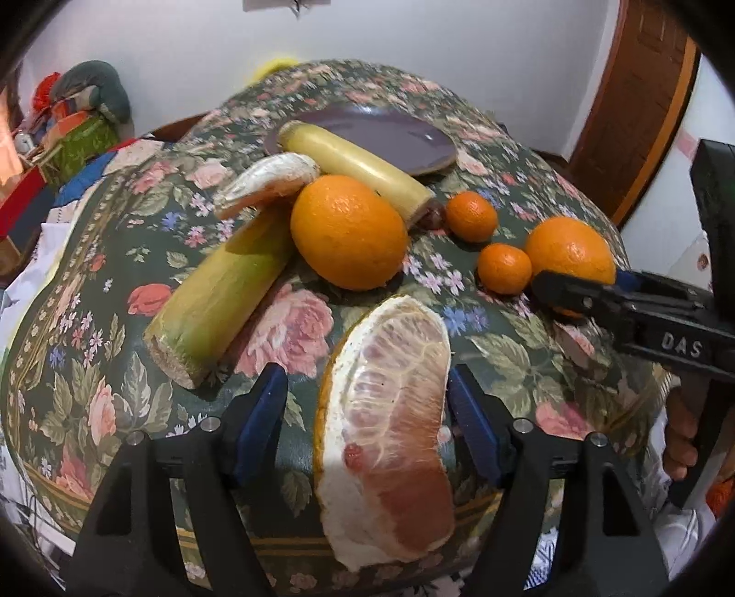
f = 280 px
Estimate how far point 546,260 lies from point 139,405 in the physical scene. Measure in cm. 22.1 centimeters
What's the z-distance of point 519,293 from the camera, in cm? 15.4 centimeters
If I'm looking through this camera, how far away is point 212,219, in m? 0.175 meters
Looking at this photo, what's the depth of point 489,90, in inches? 49.8 inches
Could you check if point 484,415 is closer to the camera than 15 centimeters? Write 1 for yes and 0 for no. 1
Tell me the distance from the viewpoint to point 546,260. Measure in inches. 5.3 inches
